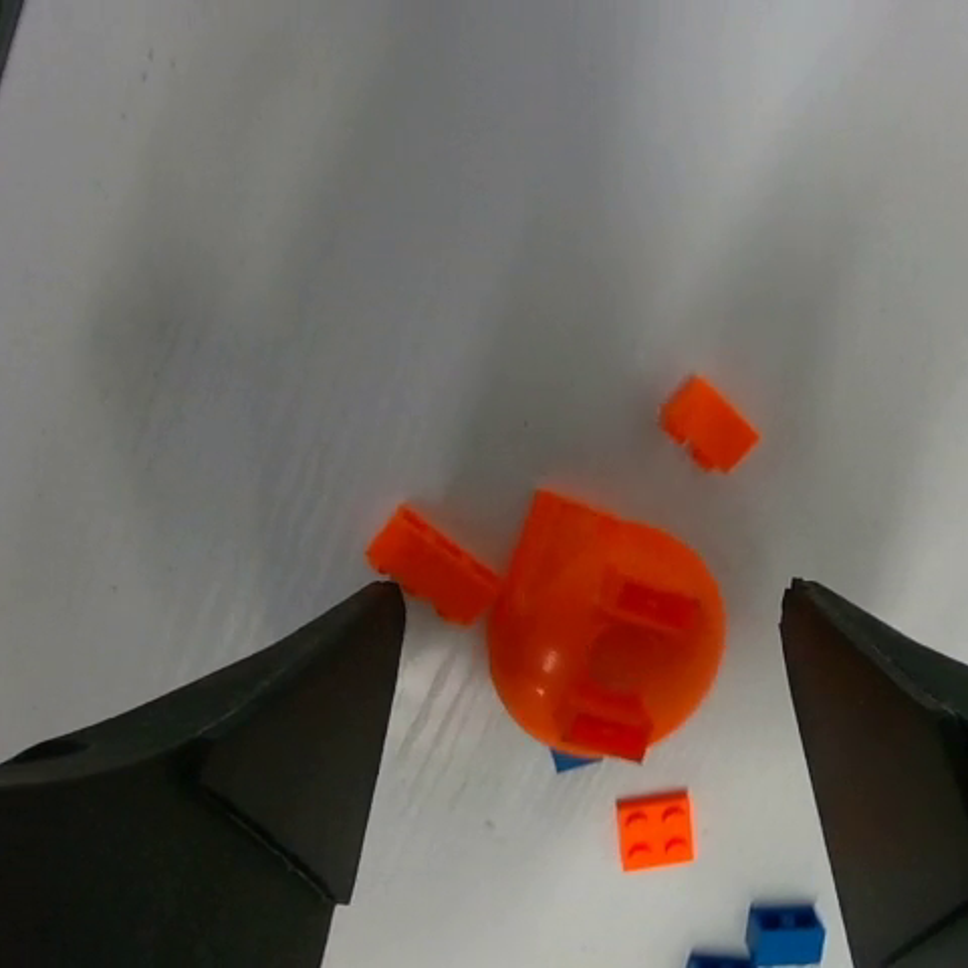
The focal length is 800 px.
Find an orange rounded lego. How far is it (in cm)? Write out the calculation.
Position in the image: (603, 636)
Edges: (567, 750), (645, 525)
Size in pixels = sqrt((645 - 567)^2 + (750 - 525)^2) = 238 px
Physical size: about 4.4 cm
Depth = focal length * physical size / size in pixels = 800 * 4.4 / 238 = 14.8 cm
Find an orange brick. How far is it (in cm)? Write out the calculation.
Position in the image: (654, 825)
Edges: (620, 836), (692, 825)
Size in pixels = sqrt((692 - 620)^2 + (836 - 825)^2) = 73 px
Physical size: about 1.6 cm
Depth = focal length * physical size / size in pixels = 800 * 1.6 / 73 = 17.5 cm
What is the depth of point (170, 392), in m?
0.139
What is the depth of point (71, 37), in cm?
12.4
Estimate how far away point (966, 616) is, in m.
0.170
